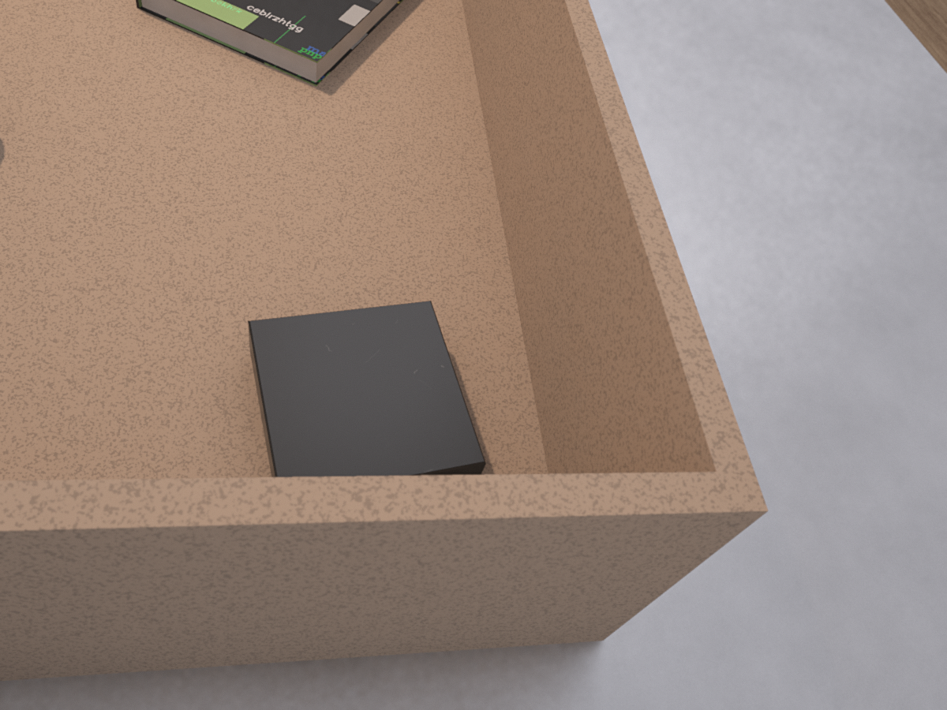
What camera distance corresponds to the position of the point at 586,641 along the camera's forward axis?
10.94 inches

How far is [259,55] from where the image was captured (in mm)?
429

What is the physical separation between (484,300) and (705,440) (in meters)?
0.183

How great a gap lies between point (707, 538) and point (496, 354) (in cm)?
16.3

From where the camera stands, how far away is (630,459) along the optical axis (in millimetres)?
235

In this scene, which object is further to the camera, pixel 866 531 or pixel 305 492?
pixel 866 531

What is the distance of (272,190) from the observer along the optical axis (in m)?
0.373

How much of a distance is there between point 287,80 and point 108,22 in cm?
10.5

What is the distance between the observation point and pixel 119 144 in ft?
1.215

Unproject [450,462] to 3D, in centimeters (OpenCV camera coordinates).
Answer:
(-0.9, 4.0, 28.1)

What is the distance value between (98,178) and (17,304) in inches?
3.11

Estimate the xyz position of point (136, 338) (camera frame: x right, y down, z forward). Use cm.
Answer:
(-14.0, -0.7, 31.0)

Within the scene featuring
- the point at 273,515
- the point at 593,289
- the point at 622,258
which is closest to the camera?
the point at 273,515

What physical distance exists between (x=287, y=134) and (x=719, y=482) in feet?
1.002

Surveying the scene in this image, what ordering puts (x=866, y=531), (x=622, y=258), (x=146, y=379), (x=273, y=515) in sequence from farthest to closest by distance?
1. (x=866, y=531)
2. (x=146, y=379)
3. (x=622, y=258)
4. (x=273, y=515)

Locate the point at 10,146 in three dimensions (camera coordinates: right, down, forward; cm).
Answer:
(-22.0, -9.9, 35.5)

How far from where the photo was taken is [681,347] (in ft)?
0.686

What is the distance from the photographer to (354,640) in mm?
241

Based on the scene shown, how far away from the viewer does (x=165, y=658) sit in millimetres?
233

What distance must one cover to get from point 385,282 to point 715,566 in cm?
19.2

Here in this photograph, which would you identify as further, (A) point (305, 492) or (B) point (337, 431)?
(B) point (337, 431)

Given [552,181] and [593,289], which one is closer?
[593,289]

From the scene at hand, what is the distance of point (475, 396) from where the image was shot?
0.327 metres
